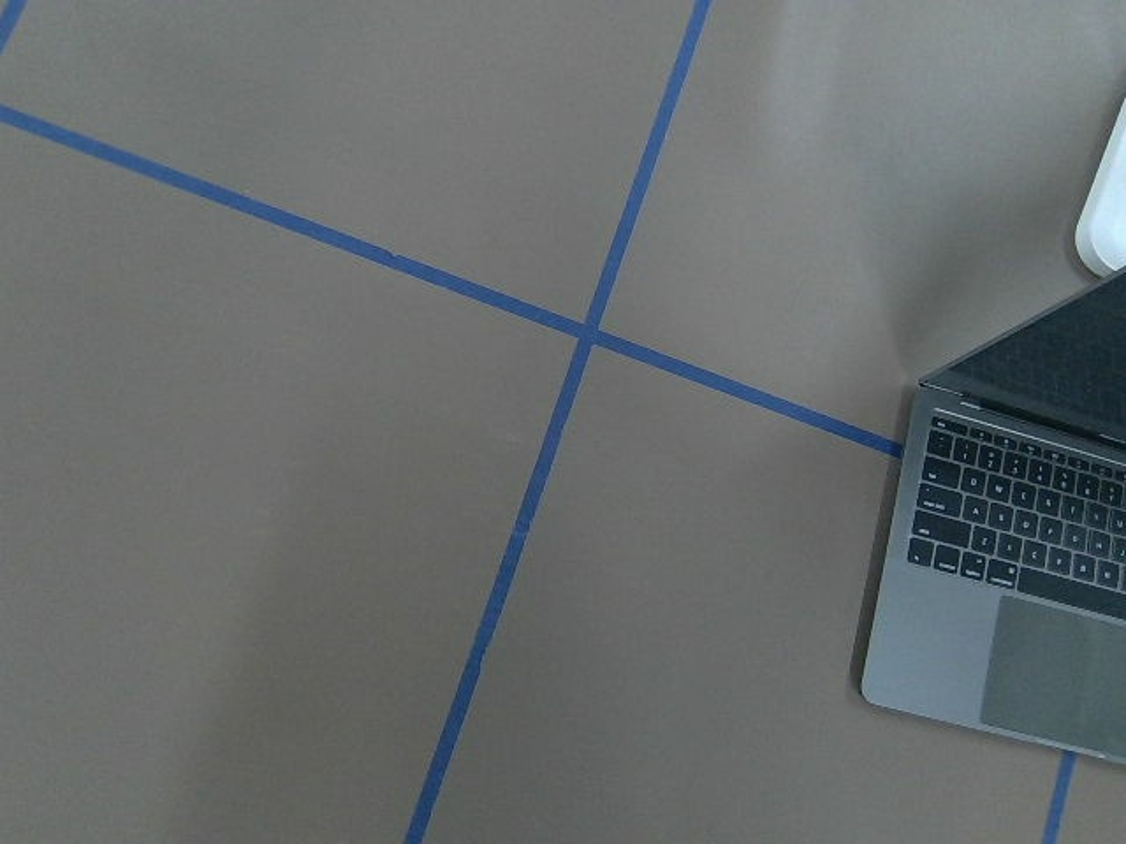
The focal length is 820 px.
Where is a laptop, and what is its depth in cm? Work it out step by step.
Position in the image: (998, 625)
Endpoints: (993, 341), (993, 732)
Size in pixels = 732 − 341 = 391 px
Actual size ≈ 25.6 cm
Depth = focal length × actual size ÷ size in pixels = 820 × 25.6 ÷ 391 = 53.7 cm
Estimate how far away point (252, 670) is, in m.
0.475
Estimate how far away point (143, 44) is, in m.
0.509
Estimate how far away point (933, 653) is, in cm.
53.3
